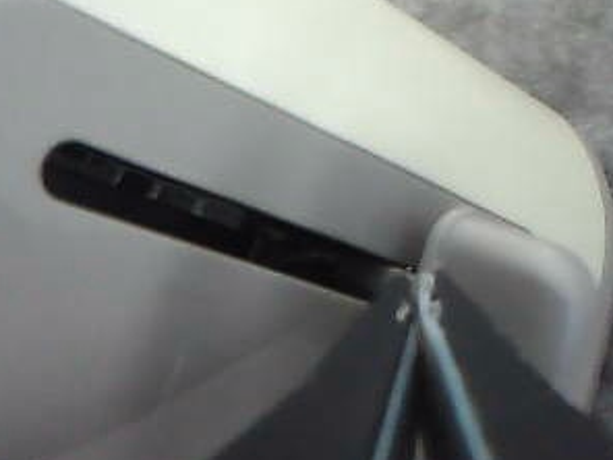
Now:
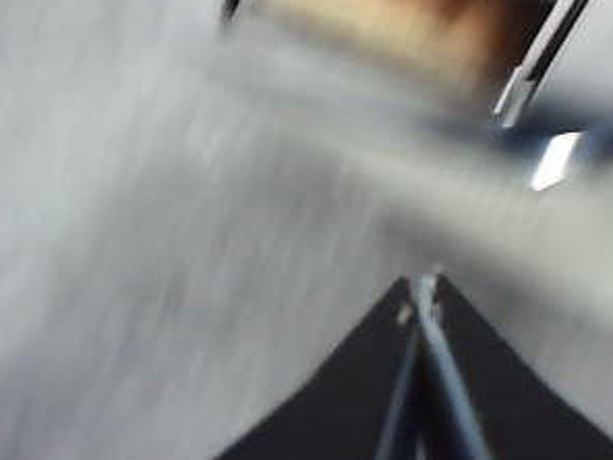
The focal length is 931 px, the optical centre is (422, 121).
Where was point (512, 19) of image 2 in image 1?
out of view
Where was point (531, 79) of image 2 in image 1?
out of view
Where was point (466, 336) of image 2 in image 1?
on the gripper
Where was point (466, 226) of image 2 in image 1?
out of view
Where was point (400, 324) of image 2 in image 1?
on the gripper
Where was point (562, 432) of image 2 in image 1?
on the gripper
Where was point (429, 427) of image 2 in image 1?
on the gripper
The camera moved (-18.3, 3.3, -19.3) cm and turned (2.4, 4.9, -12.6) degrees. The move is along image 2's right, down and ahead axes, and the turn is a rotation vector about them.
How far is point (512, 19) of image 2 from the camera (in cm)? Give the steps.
Same point in image 1: out of view, so can't triangulate
Estimated depth ≈ 29.5 cm
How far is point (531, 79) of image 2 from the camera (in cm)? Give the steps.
Same point in image 1: out of view, so can't triangulate
Estimated depth ≈ 28.0 cm
